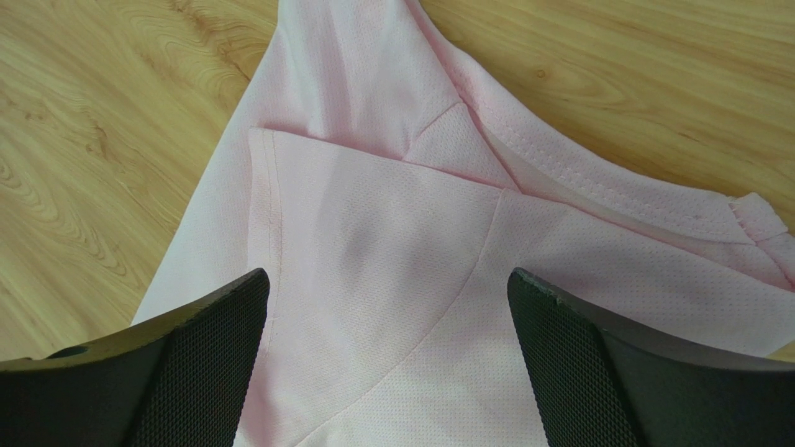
Query: Tell me whether the jaws would still fall short of the pink cloth @ x=393, y=187 once pushed 6.4 centimeters along their axis. Write 1 for yes and 0 for no.
Result: 0
Query: how much to nudge the hand left or right for the pink cloth @ x=393, y=187
Result: Laterally, the pink cloth @ x=393, y=187 lies away from the gripper tips by 0.1 centimeters to the right.
